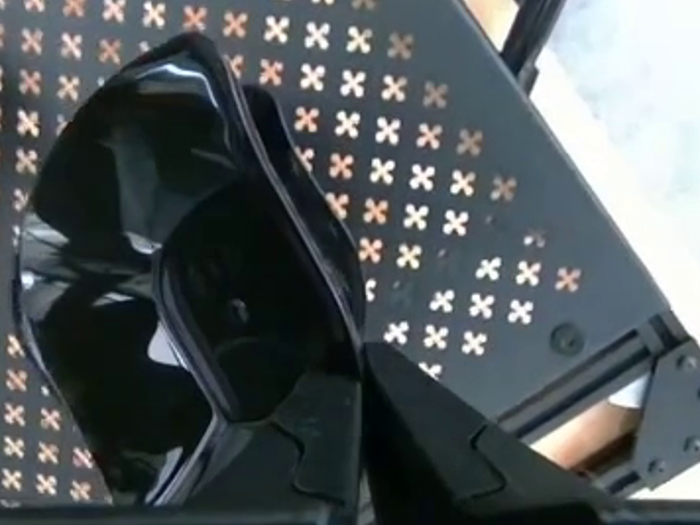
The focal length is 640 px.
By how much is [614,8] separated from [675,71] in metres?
0.149

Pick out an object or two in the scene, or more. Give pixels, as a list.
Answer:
- wavy-rimmed glossy black mini plate [154,276]

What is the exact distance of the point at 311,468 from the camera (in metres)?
0.064

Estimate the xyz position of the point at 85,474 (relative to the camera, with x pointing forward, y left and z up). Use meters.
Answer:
(0.196, 0.084, -0.067)

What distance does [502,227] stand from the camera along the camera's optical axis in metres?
0.181

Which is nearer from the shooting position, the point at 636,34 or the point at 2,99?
the point at 2,99

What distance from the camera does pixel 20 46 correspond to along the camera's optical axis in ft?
0.560

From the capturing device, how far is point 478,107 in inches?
6.86

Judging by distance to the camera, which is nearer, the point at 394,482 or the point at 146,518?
the point at 146,518

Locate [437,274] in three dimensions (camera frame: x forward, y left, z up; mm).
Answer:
(184, -25, -3)

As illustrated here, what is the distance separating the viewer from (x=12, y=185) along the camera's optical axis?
17.9 centimetres

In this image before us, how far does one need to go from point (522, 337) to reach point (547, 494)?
131 mm

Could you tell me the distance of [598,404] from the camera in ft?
1.127

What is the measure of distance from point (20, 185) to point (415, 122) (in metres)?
0.115

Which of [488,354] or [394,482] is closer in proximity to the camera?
[394,482]

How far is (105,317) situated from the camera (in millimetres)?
133

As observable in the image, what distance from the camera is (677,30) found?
3.571ft

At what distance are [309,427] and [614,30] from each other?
117.7cm
